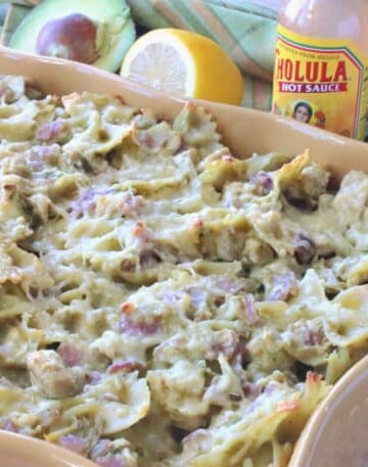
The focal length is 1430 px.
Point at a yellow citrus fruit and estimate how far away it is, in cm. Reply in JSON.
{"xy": [184, 65], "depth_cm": 81.2}
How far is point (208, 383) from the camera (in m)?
0.63
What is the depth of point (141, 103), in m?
0.78
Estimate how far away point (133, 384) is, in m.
0.63
